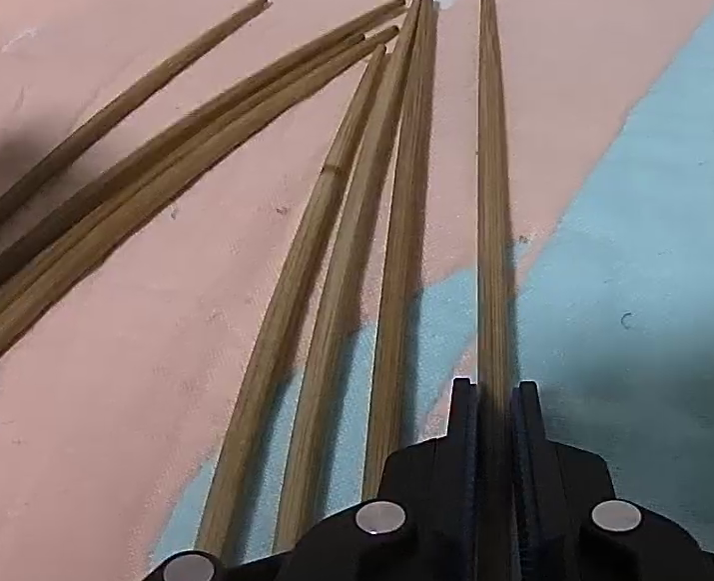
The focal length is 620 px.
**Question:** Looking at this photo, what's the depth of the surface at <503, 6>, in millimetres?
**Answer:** It's about 229 mm away.

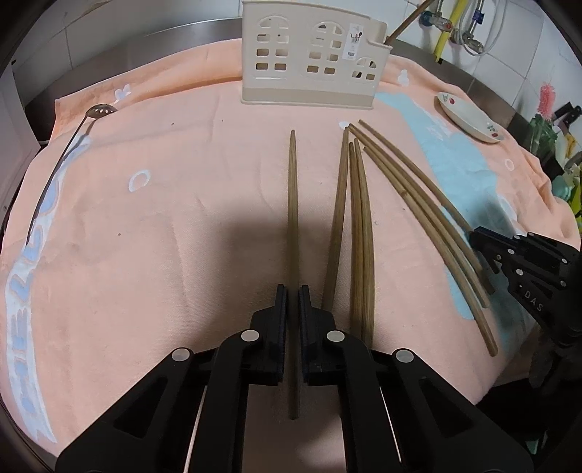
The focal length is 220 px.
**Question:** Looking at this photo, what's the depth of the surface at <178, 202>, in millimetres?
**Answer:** It's about 155 mm away.

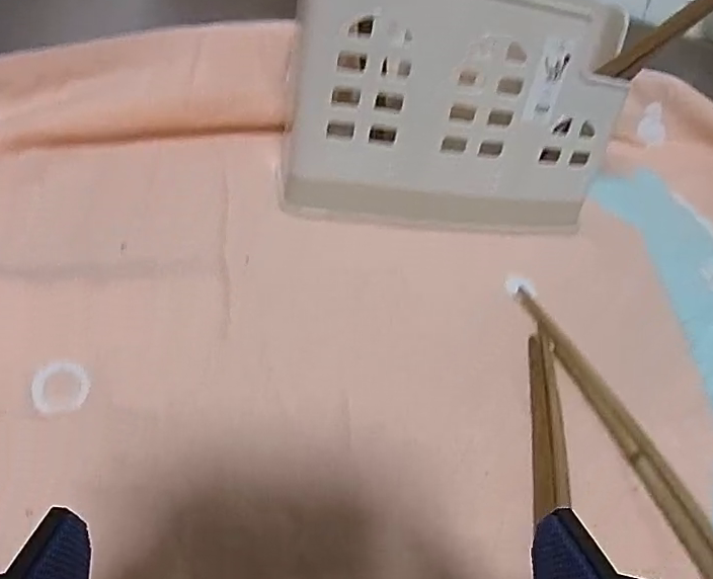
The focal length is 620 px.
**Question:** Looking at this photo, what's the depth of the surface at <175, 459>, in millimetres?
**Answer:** It's about 210 mm away.

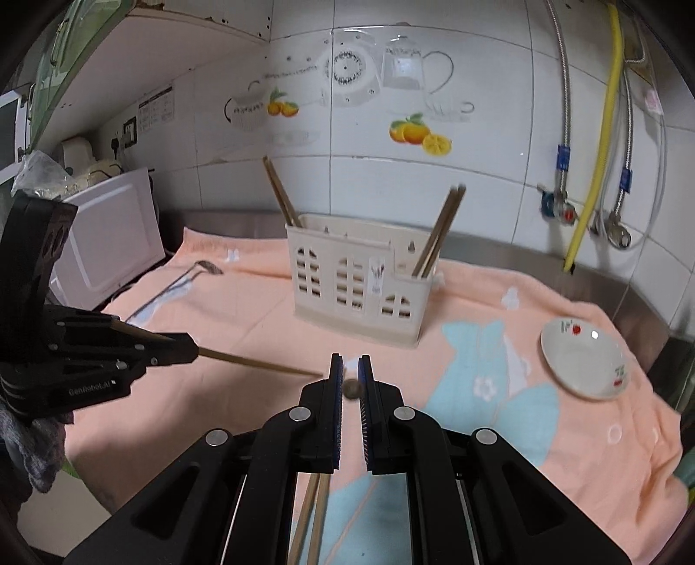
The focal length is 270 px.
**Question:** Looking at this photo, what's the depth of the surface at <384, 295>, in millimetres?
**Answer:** It's about 323 mm away.

